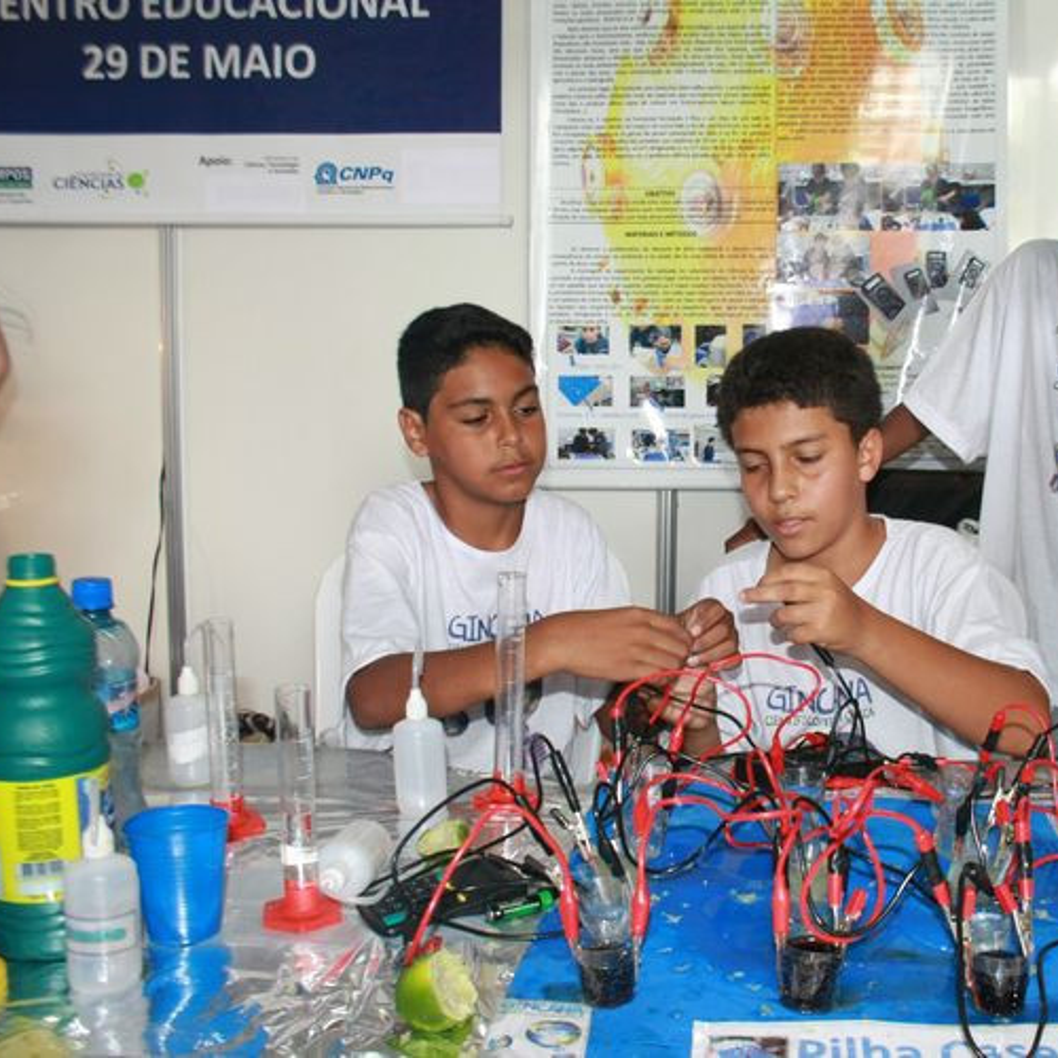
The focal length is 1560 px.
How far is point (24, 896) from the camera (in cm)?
103.4
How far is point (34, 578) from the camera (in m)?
1.057
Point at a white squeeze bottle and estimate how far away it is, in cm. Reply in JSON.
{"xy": [102, 919], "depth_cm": 98.3}
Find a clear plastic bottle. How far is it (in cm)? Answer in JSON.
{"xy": [115, 692], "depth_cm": 124.4}
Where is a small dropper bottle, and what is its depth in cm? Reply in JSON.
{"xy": [417, 754], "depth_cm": 131.6}
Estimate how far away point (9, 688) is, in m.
1.040
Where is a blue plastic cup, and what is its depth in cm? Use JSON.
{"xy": [180, 870], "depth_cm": 106.7}
